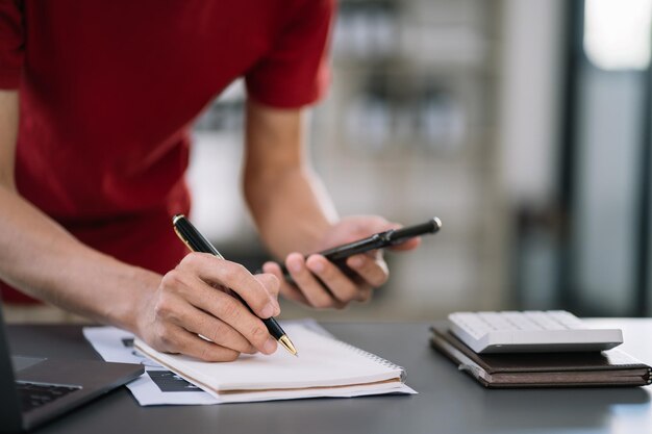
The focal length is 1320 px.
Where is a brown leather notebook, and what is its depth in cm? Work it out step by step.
Position in the image: (543, 366)
Opposite edges: (432, 346), (651, 377)
Span in the image = √((651 − 432)² + (377 − 346)²) = 221 px
Actual span ≈ 17.2 cm
Depth = focal length × actual span / span in the image = 1320 × 17.2 / 221 = 102.7 cm
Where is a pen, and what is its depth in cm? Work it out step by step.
Position in the image: (208, 248)
Opposite edges: (174, 217), (296, 354)
Span in the image = √((296 − 174)² + (354 − 217)²) = 183 px
Actual span ≈ 15.3 cm
Depth = focal length × actual span / span in the image = 1320 × 15.3 / 183 = 110.4 cm
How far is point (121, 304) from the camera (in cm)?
110.8
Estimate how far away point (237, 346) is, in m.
1.02
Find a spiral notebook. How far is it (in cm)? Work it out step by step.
Position in the image: (291, 372)
Opposite edges: (134, 345), (405, 374)
Span in the image = √((405 − 134)² + (374 − 345)²) = 273 px
Actual span ≈ 20.6 cm
Depth = focal length × actual span / span in the image = 1320 × 20.6 / 273 = 99.6 cm
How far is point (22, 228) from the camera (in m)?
1.15
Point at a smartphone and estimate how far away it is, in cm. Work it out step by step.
Position in the image: (375, 243)
Opposite edges: (283, 274), (440, 222)
Span in the image = √((440 − 283)² + (274 − 222)²) = 165 px
Actual span ≈ 14.7 cm
Depth = focal length × actual span / span in the image = 1320 × 14.7 / 165 = 117.6 cm
